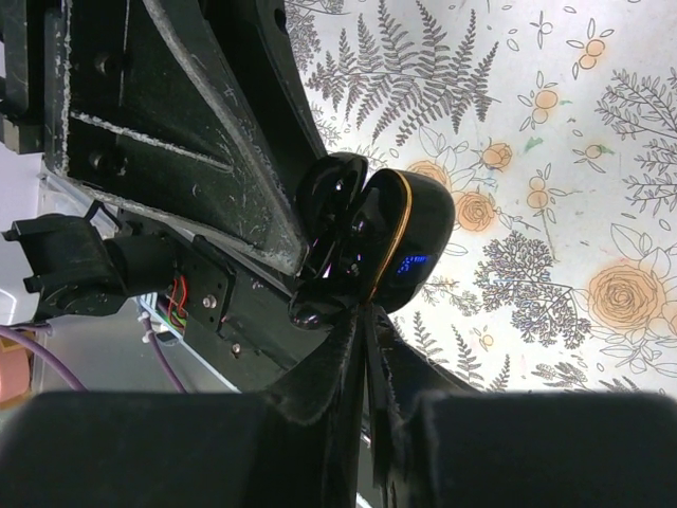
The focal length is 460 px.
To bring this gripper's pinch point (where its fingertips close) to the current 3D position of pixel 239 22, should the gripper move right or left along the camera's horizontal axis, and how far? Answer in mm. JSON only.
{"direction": "left", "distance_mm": 42}

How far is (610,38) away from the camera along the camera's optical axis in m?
0.249

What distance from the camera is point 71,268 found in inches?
15.57

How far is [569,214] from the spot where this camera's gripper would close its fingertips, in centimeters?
18.8

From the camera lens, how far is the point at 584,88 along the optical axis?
26.0 cm

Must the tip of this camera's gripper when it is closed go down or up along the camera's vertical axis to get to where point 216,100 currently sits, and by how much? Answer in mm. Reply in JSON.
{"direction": "up", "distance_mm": 62}

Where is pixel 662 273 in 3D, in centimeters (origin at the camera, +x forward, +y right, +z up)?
(24.7, 18.5, -1.1)

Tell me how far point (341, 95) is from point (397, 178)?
246 millimetres

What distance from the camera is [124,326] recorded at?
595 millimetres

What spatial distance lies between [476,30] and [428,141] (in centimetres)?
7.6

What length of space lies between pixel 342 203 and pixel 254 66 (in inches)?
2.26

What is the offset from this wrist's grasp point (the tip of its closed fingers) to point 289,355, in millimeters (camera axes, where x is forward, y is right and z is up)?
(279, -54, -74)

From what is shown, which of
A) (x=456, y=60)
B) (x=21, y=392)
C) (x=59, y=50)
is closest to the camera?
(x=59, y=50)

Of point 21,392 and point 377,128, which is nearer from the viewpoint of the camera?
point 377,128

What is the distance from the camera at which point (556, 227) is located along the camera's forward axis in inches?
10.96

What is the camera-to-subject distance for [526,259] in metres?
0.292

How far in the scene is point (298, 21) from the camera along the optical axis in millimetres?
376

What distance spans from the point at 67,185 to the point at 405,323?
0.527 meters

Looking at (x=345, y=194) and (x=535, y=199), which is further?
(x=535, y=199)

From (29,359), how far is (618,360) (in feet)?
2.773

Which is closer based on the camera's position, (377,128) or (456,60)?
(456,60)

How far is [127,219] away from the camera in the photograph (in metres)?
0.544

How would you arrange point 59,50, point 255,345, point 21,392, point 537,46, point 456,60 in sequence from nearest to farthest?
1. point 59,50
2. point 537,46
3. point 456,60
4. point 255,345
5. point 21,392

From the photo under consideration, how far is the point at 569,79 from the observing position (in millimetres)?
264

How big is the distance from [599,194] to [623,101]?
2.10 inches

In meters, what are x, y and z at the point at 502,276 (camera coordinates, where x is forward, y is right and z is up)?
(0.302, 0.111, -0.015)

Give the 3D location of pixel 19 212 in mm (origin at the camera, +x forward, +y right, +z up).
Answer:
(682, -457, 60)
